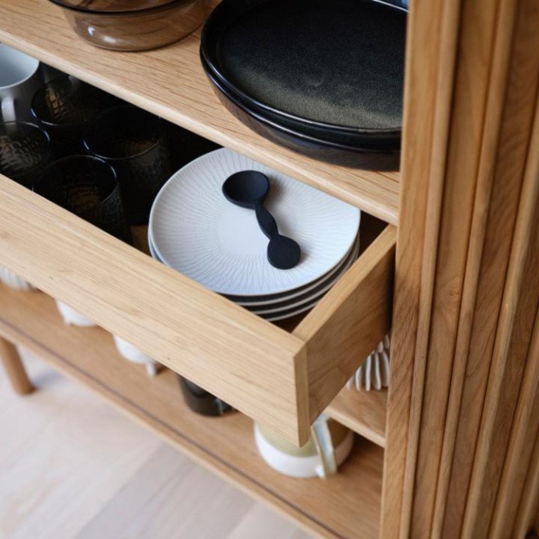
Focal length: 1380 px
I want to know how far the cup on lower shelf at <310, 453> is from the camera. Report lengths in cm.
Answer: About 164.5 centimeters.
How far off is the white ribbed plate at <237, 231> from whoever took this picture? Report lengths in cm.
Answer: About 138.5 centimeters.
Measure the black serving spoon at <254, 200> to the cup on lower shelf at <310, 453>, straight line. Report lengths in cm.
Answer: About 38.3 centimeters.
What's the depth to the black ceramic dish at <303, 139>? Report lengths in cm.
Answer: About 121.3 centimeters.
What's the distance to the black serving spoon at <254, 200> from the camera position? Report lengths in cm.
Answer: About 140.3 centimeters.
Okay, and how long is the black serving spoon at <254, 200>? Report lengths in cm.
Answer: About 11.1 centimeters.
